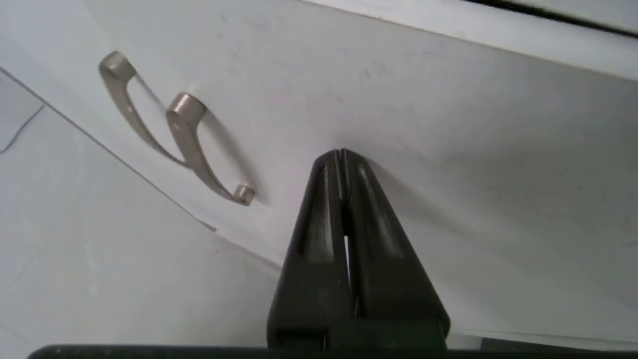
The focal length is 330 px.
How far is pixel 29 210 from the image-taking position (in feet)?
3.268

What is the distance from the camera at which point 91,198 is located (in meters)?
0.991

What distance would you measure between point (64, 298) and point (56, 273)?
0.079m

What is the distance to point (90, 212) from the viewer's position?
97.2 centimetres

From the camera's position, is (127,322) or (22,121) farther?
(22,121)

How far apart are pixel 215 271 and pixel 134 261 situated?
242 mm

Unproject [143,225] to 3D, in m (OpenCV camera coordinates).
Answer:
(-0.500, 0.144, 0.938)

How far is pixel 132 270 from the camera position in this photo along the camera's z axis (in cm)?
88.7

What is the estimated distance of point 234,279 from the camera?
2.780ft

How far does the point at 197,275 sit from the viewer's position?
2.841ft

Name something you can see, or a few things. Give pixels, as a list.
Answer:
- handles [193, 151]

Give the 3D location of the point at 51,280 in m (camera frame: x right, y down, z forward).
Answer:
(-0.737, 0.293, 0.901)

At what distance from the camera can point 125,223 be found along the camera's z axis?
3.105 ft

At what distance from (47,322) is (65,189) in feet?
1.267

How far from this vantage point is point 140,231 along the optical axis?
3.057ft

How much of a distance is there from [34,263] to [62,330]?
220mm

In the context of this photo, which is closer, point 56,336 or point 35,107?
point 56,336
